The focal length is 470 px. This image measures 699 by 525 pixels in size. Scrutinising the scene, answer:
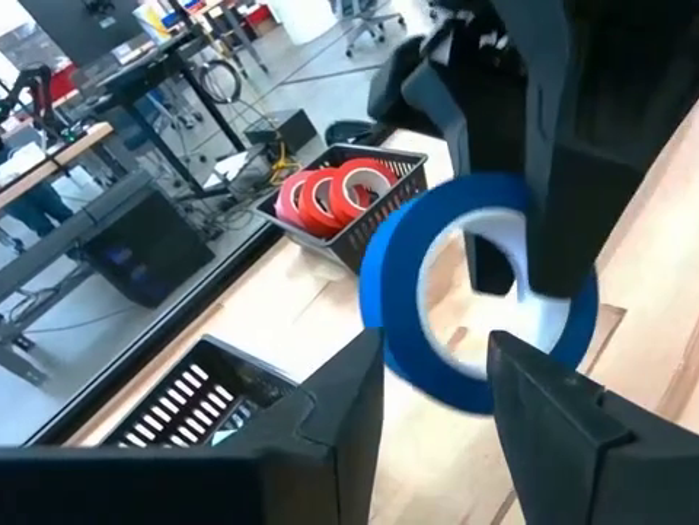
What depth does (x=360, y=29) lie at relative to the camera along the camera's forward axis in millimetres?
4948

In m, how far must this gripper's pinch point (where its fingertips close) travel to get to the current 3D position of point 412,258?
0.022

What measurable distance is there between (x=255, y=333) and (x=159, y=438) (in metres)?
0.114

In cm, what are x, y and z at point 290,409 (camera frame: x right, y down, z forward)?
(-0.8, 2.1, 6.9)

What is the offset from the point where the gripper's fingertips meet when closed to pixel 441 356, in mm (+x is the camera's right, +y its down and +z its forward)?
(2, 2, 3)

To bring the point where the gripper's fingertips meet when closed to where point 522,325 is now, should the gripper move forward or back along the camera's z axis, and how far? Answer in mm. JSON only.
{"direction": "forward", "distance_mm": 20}

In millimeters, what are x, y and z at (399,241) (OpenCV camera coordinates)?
(12, -5, 111)

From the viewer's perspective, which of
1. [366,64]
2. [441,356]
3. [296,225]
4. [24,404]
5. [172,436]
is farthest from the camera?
[366,64]

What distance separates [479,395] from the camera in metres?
0.112

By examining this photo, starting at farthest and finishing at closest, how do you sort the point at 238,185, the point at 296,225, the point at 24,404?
the point at 238,185
the point at 24,404
the point at 296,225

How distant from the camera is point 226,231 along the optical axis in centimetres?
315.8

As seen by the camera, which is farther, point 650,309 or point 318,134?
point 318,134

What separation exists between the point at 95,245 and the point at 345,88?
2.416 metres

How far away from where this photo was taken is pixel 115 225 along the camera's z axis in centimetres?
262.3

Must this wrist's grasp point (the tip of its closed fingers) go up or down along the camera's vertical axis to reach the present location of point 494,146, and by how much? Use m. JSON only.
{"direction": "up", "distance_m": 0.057}

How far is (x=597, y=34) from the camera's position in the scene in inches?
4.01

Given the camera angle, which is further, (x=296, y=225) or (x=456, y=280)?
(x=296, y=225)

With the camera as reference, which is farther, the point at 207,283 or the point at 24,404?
the point at 24,404

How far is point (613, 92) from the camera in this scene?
0.106 m

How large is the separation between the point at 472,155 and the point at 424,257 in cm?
4.9

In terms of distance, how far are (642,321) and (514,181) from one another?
16.5 centimetres

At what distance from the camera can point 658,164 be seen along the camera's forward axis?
30.6cm

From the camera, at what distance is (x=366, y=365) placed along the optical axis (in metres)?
0.085

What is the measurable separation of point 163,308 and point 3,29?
87.40 inches

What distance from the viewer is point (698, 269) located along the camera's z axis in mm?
235

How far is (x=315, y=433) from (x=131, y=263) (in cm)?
288.3

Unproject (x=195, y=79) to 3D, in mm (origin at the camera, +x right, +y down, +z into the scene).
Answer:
(-1080, -1294, 3446)
